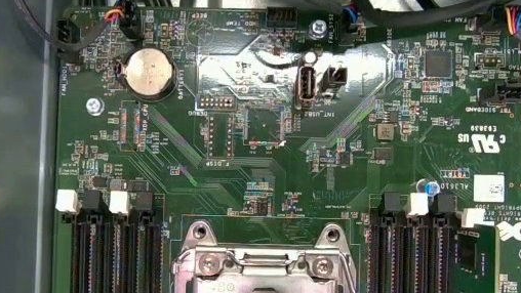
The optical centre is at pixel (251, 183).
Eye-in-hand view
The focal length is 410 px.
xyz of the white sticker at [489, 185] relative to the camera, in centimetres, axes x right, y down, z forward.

[10.1, 0.1, 17.1]

